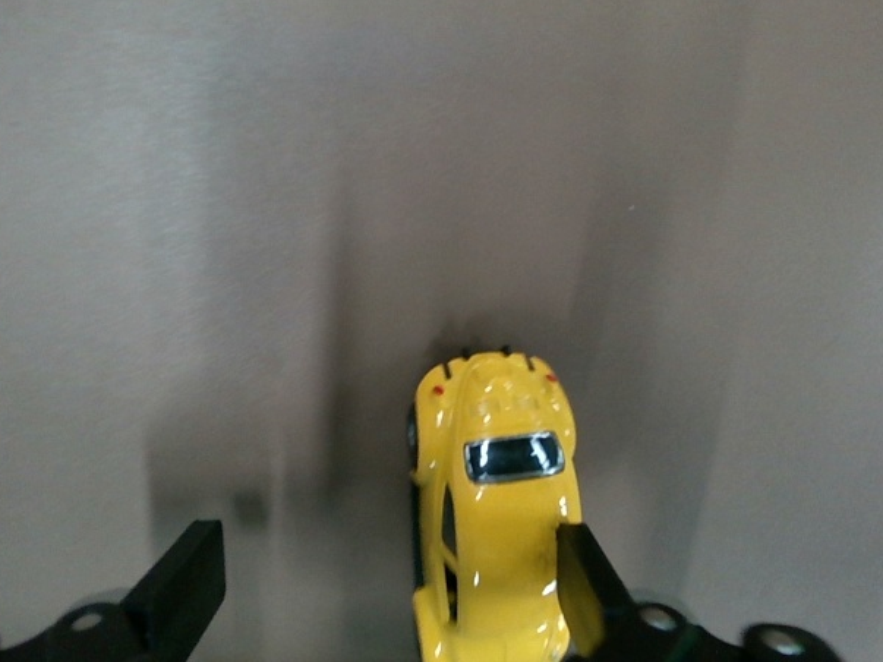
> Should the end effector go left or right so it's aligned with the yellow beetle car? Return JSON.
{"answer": "right"}
